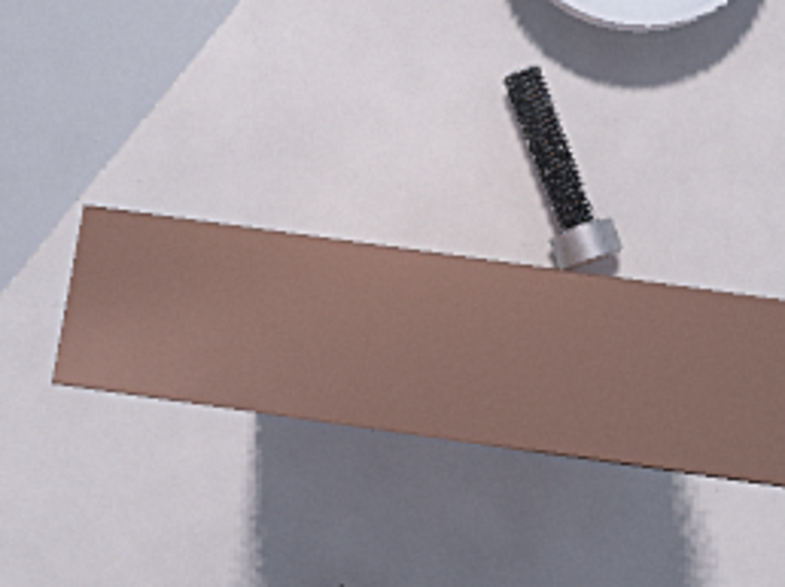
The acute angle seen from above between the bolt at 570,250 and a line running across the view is 70°.
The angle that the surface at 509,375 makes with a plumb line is 90°.
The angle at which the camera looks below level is 86°.
